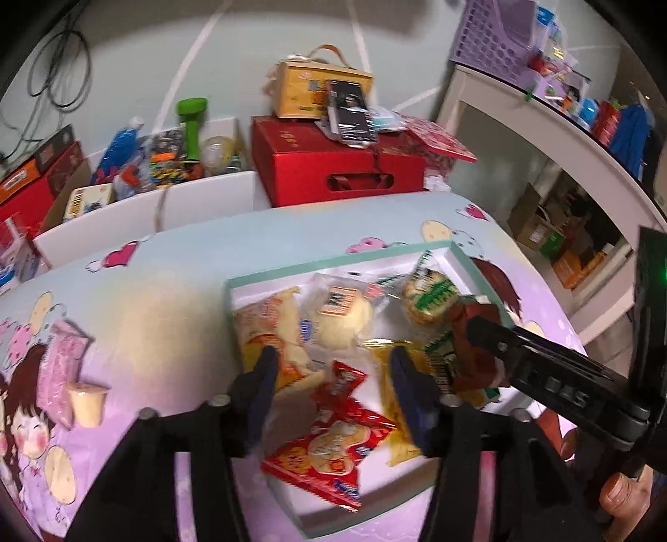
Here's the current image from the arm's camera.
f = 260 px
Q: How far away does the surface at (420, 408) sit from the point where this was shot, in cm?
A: 7.3 cm.
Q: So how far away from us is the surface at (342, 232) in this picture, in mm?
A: 338 mm.
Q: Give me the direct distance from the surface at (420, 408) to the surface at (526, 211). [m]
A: 1.716 m.
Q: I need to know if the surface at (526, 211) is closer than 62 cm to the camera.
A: No.
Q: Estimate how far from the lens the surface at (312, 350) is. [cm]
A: 19.8 cm.
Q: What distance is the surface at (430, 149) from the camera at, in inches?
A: 18.8 in.
